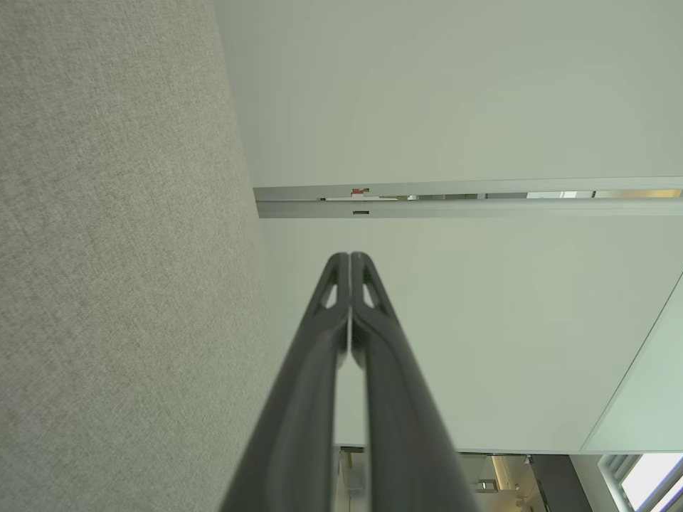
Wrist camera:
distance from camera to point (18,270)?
Estimated at 5.6 in.

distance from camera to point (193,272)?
Estimated at 11.0 in.

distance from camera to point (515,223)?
Estimated at 27.9 in.

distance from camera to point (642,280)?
Estimated at 30.0 in.

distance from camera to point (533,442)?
Estimated at 44.9 in.

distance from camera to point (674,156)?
Estimated at 24.0 in.

